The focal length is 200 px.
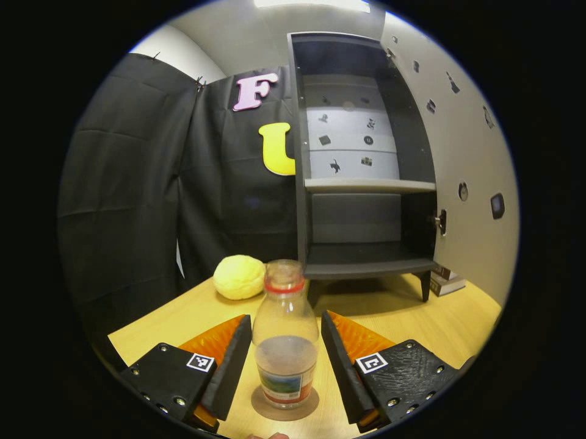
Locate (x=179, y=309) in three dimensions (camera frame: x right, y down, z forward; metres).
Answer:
(-0.314, 0.286, 0.422)

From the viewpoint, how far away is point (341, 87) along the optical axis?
2.093ft

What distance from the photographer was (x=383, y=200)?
69.8 centimetres

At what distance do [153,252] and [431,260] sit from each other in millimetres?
1155

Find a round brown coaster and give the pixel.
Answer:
(262, 410)

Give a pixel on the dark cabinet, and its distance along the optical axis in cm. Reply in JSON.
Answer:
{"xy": [367, 186], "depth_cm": 42.0}

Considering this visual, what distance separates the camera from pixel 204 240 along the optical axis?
0.979 meters

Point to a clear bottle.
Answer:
[285,353]

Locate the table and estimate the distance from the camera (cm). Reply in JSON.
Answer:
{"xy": [415, 323], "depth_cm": 33.7}

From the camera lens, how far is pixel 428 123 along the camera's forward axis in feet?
1.242

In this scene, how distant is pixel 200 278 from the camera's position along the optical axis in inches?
39.67

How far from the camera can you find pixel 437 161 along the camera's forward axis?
1.268 ft

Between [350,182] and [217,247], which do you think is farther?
[217,247]

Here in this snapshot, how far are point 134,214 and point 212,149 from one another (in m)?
0.559

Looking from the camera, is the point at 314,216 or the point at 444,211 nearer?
the point at 444,211

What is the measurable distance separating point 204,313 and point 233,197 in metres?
0.656

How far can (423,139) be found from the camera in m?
0.442

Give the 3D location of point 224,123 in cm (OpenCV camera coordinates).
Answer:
(-37.3, -61.2, 91.6)

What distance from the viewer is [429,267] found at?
38.7cm

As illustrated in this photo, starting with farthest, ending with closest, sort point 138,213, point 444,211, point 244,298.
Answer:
point 138,213
point 244,298
point 444,211

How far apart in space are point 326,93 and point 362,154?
0.344 meters
